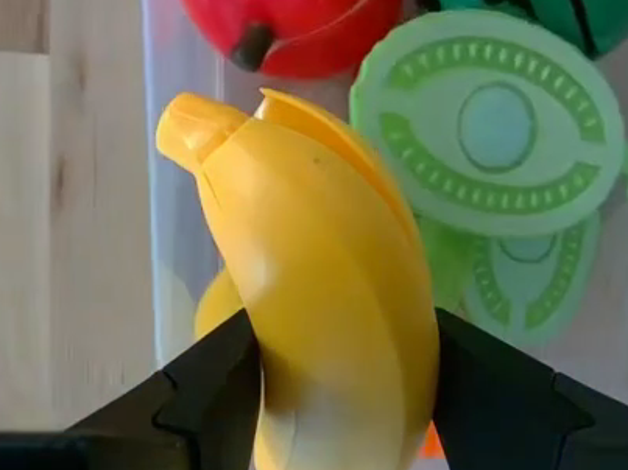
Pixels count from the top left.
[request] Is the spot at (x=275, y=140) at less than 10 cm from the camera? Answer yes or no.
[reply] Yes
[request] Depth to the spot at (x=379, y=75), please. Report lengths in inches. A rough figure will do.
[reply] Somewhere near 4 in.
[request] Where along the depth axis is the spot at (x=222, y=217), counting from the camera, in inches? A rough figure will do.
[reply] 3 in from the camera.
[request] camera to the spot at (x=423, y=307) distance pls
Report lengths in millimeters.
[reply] About 88 mm.
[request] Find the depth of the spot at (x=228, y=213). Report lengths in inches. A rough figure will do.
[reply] It's 3 in away.
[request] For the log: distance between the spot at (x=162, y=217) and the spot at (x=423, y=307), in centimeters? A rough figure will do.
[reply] 12 cm
